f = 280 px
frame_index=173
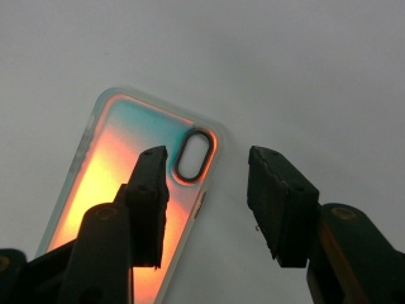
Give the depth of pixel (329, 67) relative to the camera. 15.7 cm.
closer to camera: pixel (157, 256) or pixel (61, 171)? Pixel (157, 256).
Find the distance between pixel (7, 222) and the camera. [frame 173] 15.3 cm.
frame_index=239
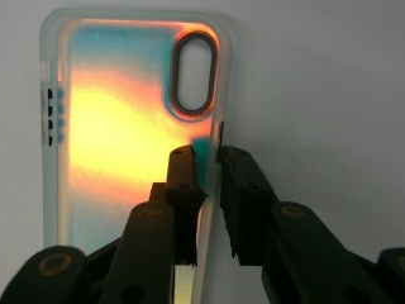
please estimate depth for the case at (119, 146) 11.5 cm.
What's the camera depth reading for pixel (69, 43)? 10.9 cm.
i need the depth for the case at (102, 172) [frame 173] 15.5 cm.
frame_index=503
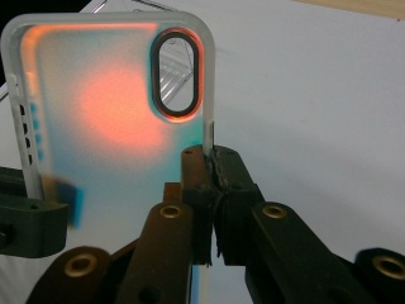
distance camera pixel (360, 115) 24.0 cm.
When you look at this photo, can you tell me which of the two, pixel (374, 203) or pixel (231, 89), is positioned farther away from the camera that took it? Pixel (231, 89).
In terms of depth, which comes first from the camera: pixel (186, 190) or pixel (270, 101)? Pixel (186, 190).
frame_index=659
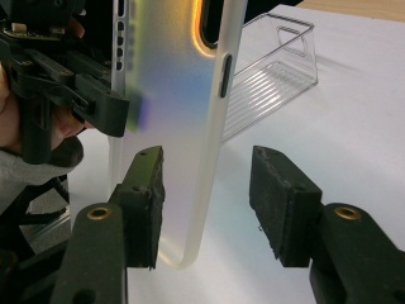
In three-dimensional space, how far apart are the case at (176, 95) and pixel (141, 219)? 7.4 cm.
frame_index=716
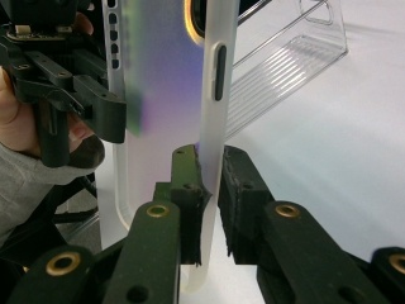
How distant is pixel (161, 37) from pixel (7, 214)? 30.7 cm.
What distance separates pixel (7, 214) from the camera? 29.9 cm.
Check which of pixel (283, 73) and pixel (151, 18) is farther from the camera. Pixel (283, 73).
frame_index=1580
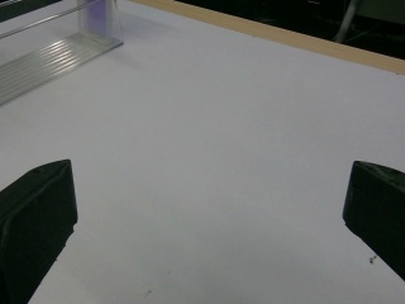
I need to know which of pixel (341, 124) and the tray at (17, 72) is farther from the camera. The tray at (17, 72).
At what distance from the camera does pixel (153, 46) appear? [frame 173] 15.7 cm.
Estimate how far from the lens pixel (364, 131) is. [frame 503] 23.3 cm.
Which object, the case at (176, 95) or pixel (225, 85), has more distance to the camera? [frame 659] The case at (176, 95).
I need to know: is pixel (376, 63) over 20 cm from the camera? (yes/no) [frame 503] Yes.
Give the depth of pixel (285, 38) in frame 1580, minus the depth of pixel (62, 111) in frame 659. 26.0 cm.
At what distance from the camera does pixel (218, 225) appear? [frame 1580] 21.8 cm.
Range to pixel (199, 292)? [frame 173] 15.4 cm.
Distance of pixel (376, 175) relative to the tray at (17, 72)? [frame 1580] 43.2 cm.
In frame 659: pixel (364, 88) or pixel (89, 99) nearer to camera Pixel (89, 99).
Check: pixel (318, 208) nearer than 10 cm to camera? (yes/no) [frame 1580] No.
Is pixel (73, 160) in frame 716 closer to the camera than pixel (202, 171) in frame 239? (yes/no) No.
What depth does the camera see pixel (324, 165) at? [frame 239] 10.4 cm.
